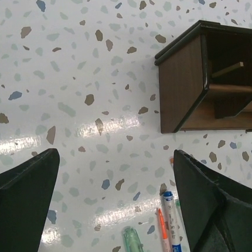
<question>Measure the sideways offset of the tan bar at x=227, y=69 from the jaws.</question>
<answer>right by 15.5 cm</answer>
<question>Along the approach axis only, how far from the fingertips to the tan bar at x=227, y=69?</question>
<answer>19.1 cm</answer>
